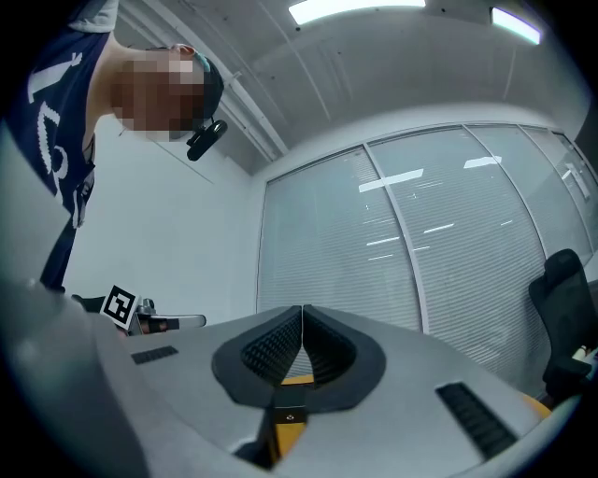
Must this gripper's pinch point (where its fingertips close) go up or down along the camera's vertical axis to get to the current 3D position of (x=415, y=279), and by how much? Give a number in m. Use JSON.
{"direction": "down", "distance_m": 0.174}

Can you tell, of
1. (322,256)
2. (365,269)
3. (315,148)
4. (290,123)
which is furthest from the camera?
(290,123)

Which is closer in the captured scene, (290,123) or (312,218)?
(312,218)

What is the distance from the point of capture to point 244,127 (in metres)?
1.190

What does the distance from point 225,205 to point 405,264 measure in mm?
1501

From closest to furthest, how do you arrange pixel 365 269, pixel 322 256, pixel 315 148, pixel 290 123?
pixel 365 269, pixel 322 256, pixel 315 148, pixel 290 123

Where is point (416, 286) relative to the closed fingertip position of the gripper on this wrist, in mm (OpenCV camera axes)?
(604, 207, 499)

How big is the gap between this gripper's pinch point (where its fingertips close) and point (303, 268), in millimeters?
863

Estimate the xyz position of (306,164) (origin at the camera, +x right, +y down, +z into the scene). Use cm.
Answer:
(4.4, -70.1, 129.4)

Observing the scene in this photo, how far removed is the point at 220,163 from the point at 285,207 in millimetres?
889

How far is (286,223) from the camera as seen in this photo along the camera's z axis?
1.163m

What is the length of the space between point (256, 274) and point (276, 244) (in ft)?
0.976

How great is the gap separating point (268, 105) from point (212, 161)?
1.076 metres

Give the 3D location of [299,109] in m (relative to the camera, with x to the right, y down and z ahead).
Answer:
(-0.043, -1.892, 1.695)

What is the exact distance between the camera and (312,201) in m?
1.123

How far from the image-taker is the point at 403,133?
0.929 metres

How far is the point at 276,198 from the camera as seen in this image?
1.339 meters

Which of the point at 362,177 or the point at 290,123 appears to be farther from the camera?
the point at 290,123

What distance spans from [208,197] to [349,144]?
1.373 meters

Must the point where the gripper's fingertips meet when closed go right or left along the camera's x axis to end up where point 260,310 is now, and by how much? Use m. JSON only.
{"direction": "left", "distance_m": 0.313}

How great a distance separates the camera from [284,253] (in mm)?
1067

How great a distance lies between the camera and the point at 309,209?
110.5cm

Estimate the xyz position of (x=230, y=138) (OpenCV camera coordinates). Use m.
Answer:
(-0.916, -1.250, 1.482)

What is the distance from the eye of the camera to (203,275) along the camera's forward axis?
0.914 meters

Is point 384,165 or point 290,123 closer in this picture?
point 384,165

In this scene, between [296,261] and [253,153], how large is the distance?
5.846ft

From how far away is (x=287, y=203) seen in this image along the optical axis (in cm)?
124.5
